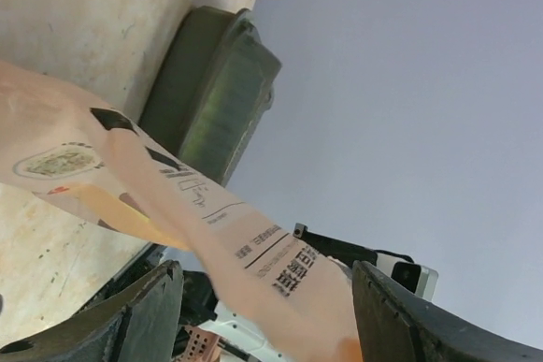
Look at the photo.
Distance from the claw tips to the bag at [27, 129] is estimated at 14 centimetres.
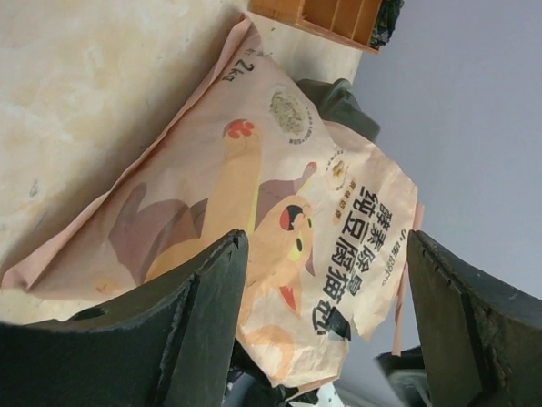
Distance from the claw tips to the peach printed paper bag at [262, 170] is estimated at 15 centimetres.
